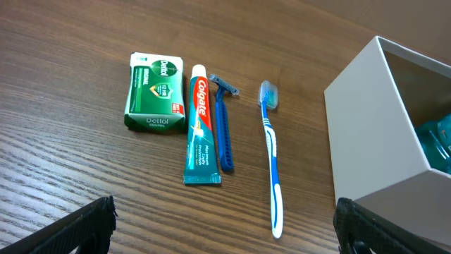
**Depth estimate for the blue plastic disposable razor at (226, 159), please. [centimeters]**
22.9 centimeters

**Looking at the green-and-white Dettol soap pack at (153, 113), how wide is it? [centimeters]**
5.1 centimeters

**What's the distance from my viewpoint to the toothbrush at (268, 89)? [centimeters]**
29.8 centimeters

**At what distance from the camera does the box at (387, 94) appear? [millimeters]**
216 millimeters

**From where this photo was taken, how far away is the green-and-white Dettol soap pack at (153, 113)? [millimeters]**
212 millimeters

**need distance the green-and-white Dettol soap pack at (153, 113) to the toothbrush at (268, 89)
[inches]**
6.0 inches

